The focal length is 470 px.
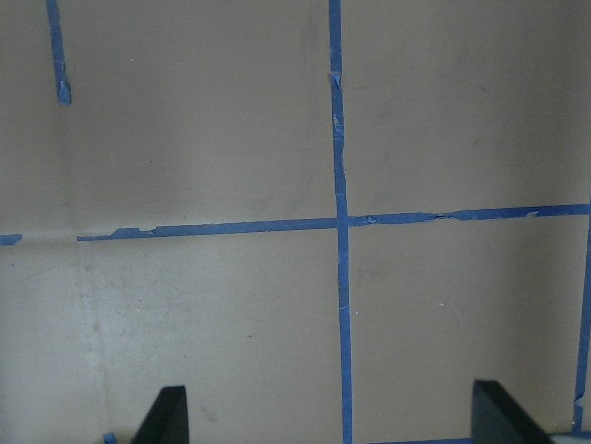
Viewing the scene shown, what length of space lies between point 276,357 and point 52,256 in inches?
9.27

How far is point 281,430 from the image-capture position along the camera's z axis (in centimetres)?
47.8

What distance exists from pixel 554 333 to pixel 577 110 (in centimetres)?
21.5

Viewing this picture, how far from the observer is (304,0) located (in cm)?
39.9

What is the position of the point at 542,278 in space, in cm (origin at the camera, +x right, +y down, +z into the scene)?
(23.8, 5.4, 44.8)

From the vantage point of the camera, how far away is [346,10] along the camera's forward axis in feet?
1.316

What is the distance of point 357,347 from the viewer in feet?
1.513

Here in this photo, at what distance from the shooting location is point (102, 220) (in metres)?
0.435

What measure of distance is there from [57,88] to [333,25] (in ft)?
0.816

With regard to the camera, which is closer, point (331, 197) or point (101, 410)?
point (331, 197)

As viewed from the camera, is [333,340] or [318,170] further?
[333,340]

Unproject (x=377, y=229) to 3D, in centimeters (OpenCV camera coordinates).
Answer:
(7.7, 0.7, 43.8)

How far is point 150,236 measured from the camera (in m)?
0.438

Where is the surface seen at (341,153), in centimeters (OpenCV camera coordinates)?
(4.2, -6.2, 42.5)

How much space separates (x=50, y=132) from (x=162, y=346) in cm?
22.6

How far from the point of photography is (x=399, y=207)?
0.434 m

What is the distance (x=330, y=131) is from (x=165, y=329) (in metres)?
0.247

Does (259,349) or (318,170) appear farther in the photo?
(259,349)

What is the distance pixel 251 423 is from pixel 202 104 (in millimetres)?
319

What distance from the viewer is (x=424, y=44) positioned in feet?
1.335

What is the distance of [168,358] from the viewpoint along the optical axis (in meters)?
0.462
